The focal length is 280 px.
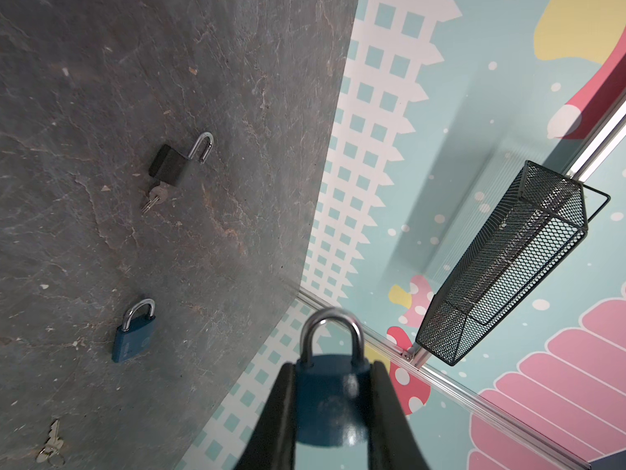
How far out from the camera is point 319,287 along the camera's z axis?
945 mm

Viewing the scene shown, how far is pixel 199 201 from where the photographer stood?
31.3 cm

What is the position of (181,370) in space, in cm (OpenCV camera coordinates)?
(-20.4, 19.6, 45.3)

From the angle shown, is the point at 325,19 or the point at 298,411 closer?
the point at 298,411

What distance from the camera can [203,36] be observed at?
22.6 cm

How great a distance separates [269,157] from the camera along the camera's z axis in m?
0.40

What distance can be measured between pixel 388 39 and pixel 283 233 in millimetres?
390

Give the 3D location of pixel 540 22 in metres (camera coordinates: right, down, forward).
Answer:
(0.326, -0.284, 0.365)

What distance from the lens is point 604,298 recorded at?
1.715ft

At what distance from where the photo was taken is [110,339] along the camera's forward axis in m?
0.29

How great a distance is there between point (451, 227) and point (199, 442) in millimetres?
754

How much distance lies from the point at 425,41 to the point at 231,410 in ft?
2.91

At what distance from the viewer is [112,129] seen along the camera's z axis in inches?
7.90

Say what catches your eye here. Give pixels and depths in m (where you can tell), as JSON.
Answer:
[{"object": "silver shackle", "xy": [331, 329]}, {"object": "black padlock", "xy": [171, 166], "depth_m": 0.245}, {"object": "grey table", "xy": [55, 110], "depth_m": 0.169}, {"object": "blue padlock", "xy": [329, 406], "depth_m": 0.088}, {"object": "loose key", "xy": [50, 448], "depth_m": 0.288}]

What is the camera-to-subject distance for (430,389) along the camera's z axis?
85.6cm

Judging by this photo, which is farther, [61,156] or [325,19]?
[325,19]

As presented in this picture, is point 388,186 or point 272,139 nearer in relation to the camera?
point 272,139

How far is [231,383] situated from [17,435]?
1.655 feet
